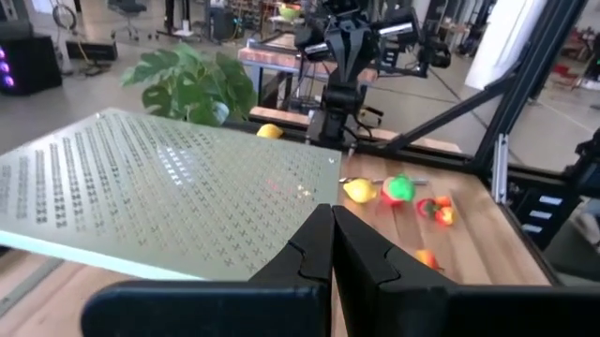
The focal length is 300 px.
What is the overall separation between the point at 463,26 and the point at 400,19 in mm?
5006

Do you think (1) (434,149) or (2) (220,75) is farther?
(1) (434,149)

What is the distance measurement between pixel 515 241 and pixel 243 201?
50.4 cm

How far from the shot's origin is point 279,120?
31.77 inches

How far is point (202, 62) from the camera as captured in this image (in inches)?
17.38

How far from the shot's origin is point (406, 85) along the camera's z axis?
14.316 feet

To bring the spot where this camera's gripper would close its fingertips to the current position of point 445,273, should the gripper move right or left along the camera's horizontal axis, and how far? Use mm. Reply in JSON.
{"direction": "right", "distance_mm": 199}

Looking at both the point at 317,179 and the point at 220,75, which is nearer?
the point at 317,179

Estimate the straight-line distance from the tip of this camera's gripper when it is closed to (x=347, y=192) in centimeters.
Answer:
45.8

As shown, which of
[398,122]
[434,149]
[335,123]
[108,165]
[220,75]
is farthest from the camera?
[398,122]

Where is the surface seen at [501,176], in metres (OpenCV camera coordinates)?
(0.421, 0.011, 0.636)

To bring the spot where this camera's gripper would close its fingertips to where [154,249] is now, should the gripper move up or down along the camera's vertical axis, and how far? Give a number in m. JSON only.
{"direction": "down", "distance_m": 0.036}

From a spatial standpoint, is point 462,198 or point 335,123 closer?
point 462,198

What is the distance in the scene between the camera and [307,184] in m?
0.310

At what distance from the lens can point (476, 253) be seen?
0.485 metres

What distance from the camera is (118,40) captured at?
449.5 cm

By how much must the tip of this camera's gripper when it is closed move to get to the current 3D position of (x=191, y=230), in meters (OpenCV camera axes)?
(-0.095, 0.027, 0.124)

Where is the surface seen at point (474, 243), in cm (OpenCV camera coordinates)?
(29.0, 12.2, 50.5)

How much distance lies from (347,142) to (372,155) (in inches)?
2.76

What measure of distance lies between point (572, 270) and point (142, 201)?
2239 mm

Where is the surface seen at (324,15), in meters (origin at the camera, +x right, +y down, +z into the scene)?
(0.035, -0.236, 0.458)

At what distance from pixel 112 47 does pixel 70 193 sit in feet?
14.295

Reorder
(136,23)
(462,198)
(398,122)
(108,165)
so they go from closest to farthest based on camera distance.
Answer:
(108,165) → (462,198) → (398,122) → (136,23)

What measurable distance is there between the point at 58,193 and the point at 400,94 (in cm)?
414.8

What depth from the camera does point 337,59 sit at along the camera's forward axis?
0.447 m

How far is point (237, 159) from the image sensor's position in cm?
33.5

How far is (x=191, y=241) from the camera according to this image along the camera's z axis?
22.4 centimetres
